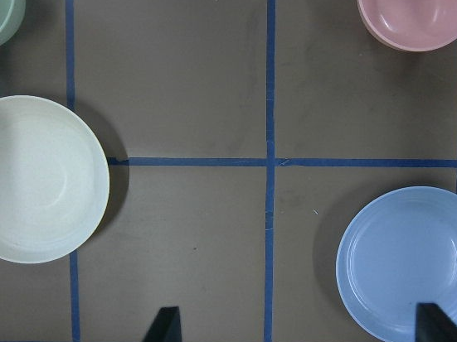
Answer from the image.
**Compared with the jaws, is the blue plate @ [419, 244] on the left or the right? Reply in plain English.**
With the gripper as reference, the blue plate @ [419, 244] sits to the right.

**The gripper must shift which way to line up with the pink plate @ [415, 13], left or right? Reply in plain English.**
Relative to the end effector, the pink plate @ [415, 13] falls on the right.

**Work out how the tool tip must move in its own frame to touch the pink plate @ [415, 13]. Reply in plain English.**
Using the gripper's own axes, the move from the fingertips to the pink plate @ [415, 13] is 16.5 cm right, 21.6 cm up and 32.7 cm forward.

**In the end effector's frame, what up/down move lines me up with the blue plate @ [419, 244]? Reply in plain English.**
The gripper's vertical error to the blue plate @ [419, 244], expressed in its own frame, is 6.6 cm down.

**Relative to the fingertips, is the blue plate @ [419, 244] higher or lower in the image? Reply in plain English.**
In the image, the blue plate @ [419, 244] appears higher than the fingertips.

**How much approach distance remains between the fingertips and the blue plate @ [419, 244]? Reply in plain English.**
The blue plate @ [419, 244] lies ahead of the gripper tips, along the gripper axis, by 32.0 cm.

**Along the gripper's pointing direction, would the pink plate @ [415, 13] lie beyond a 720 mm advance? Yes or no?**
No

